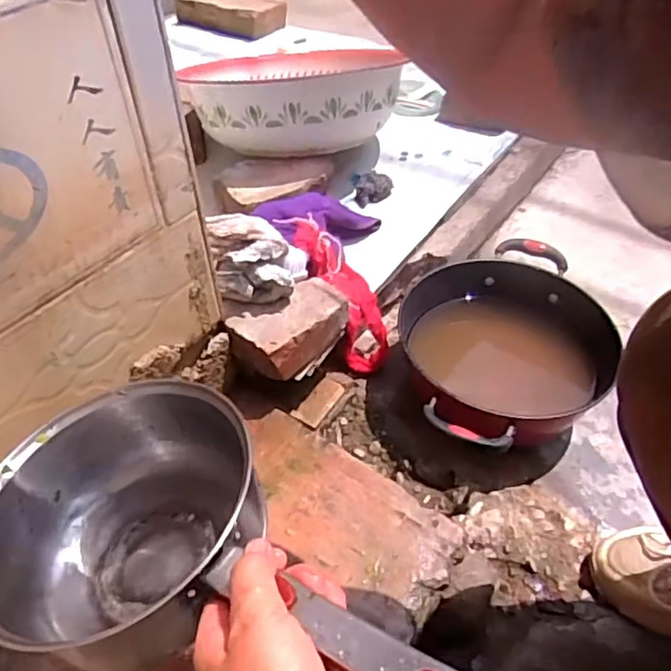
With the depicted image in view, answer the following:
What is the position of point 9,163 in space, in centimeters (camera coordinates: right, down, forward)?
(-22.4, -11.8, 42.6)

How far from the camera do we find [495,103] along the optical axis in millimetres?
298

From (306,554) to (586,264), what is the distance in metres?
0.599

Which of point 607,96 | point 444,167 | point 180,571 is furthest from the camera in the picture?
point 444,167

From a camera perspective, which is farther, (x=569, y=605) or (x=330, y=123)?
(x=330, y=123)

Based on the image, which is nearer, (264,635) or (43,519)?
(264,635)

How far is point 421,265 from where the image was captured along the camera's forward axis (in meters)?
0.842

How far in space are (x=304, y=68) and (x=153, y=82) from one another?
63.0 cm

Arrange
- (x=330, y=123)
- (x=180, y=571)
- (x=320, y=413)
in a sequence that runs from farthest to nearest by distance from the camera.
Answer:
(x=330, y=123) → (x=320, y=413) → (x=180, y=571)

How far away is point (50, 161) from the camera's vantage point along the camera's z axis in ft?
1.477

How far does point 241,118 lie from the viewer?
0.835 metres

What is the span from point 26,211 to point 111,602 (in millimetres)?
280

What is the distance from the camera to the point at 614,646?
0.605 m

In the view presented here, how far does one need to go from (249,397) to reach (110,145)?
0.337 metres

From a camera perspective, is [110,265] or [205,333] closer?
[110,265]

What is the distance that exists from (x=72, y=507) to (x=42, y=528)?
2.5 centimetres

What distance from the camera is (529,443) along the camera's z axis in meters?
0.728

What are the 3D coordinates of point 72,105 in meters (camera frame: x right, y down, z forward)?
(-0.186, -0.163, 0.437)

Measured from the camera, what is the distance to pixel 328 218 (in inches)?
30.90

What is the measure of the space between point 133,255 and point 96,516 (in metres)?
0.224

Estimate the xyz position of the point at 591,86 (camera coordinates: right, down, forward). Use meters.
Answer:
(0.111, -0.107, 0.267)

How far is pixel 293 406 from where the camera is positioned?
2.493 ft

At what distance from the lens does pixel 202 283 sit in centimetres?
64.1
